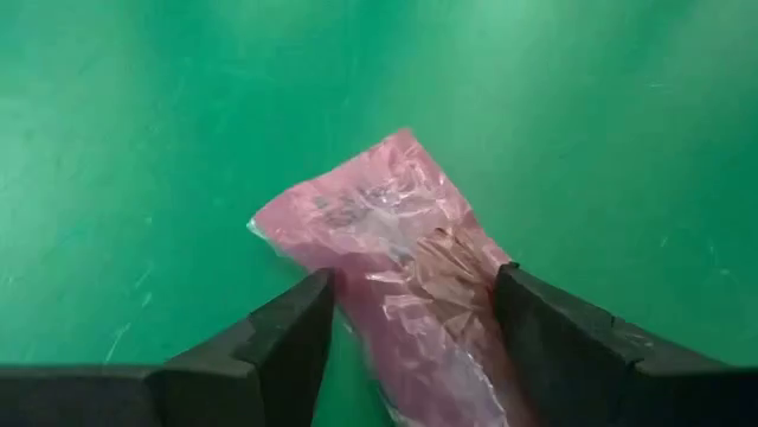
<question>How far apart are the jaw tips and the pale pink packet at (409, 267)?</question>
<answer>0.007 metres.</answer>
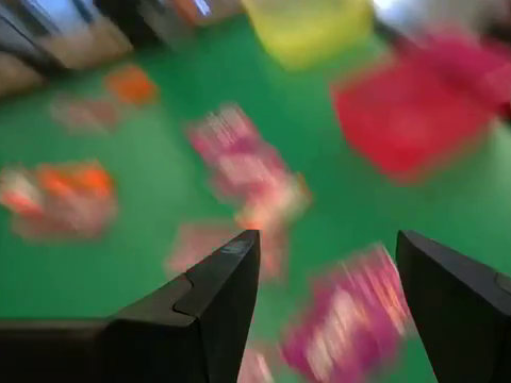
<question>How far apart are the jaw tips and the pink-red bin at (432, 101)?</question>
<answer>0.296 metres.</answer>
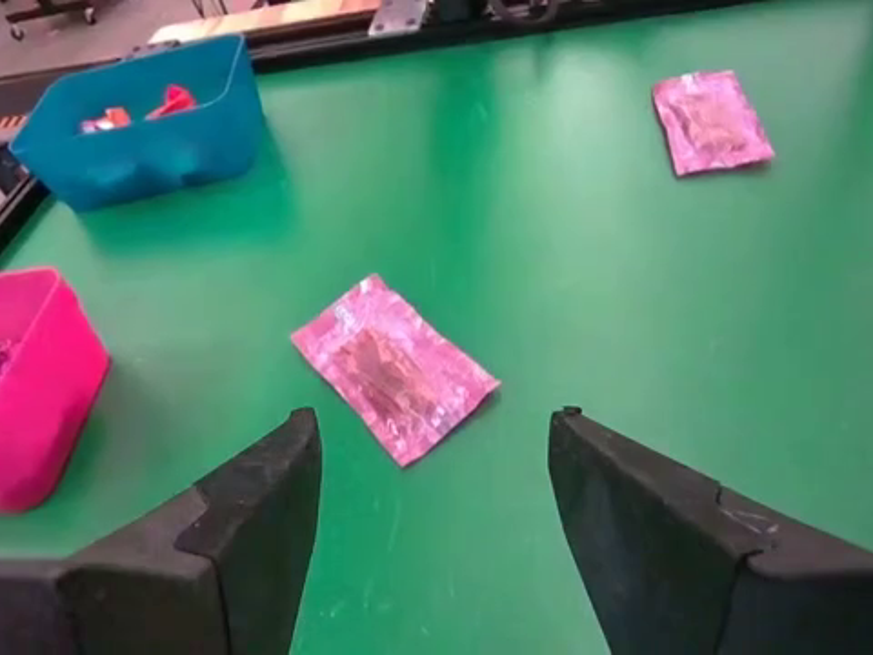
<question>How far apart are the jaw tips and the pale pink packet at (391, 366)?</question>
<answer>0.204 metres.</answer>
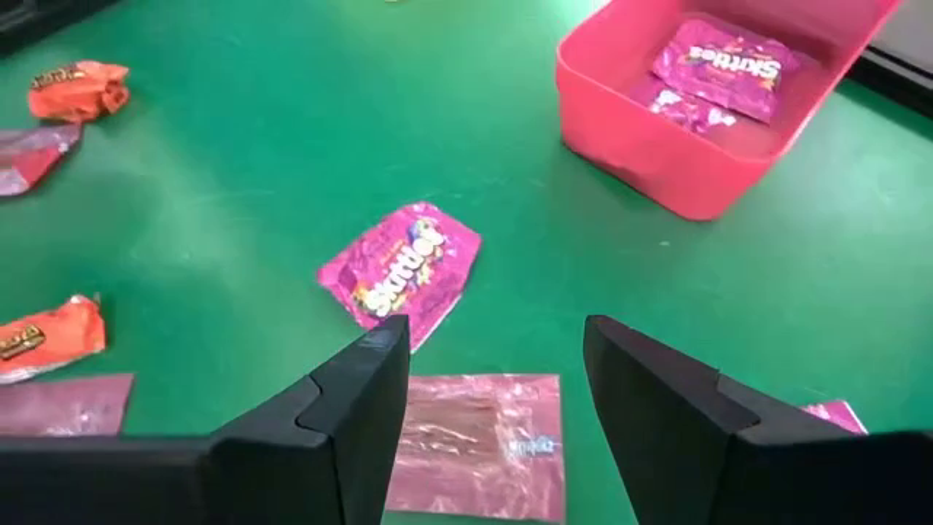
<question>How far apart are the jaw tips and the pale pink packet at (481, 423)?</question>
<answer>0.132 metres.</answer>
